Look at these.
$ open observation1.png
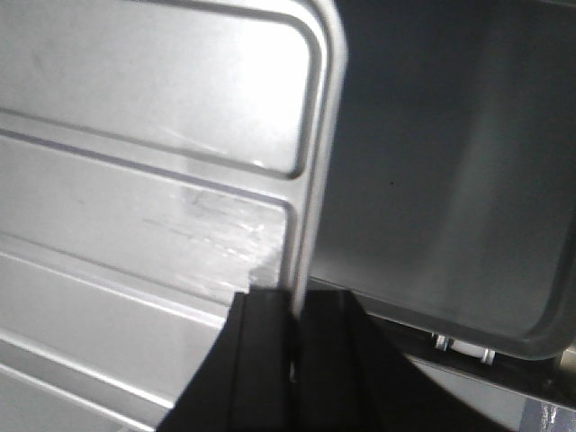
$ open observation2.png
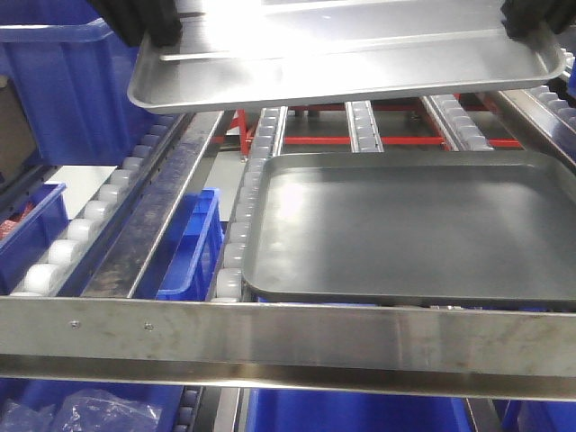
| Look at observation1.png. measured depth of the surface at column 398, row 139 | 31.2 centimeters |
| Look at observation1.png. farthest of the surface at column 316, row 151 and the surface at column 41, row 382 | the surface at column 41, row 382 |
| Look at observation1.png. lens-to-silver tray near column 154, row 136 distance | 13.1 centimeters |
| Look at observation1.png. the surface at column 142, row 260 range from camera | 14.2 centimeters |
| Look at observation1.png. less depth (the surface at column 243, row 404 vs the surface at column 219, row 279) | the surface at column 243, row 404 |
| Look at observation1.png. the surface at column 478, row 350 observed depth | 29.8 centimeters |
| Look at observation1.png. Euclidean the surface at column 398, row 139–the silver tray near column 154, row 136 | 21.7 centimeters |
